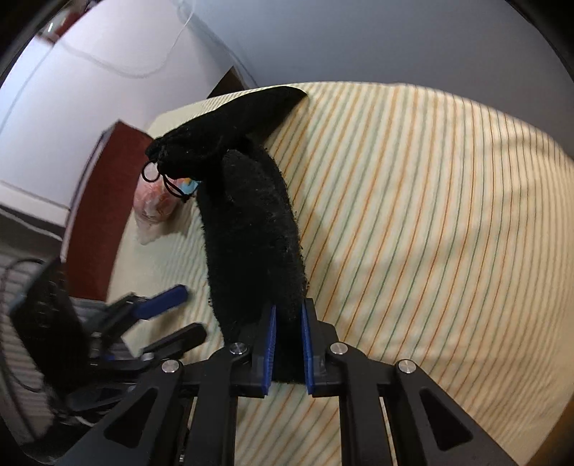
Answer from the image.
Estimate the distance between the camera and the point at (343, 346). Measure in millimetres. About 75 mm.
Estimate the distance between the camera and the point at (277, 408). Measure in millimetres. About 140 mm.
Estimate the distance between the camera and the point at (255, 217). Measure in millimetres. About 125 mm.
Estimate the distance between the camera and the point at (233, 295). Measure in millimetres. About 140 mm.
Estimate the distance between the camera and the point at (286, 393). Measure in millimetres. About 141 mm.
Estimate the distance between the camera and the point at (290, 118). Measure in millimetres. About 201 mm.
